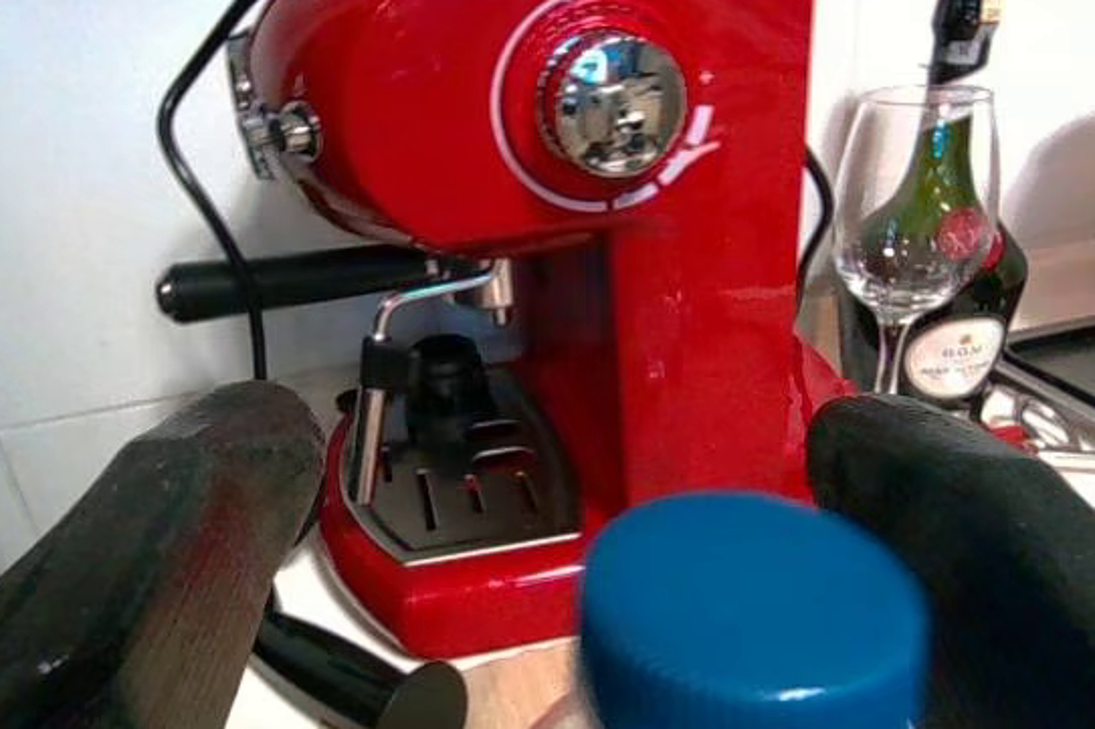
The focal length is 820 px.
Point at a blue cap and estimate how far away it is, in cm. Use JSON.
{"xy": [752, 637], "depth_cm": 6.8}
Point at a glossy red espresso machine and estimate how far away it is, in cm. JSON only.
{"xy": [566, 122], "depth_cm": 26.5}
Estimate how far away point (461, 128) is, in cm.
27.4
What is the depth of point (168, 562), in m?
0.064
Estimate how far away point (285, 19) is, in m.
0.297
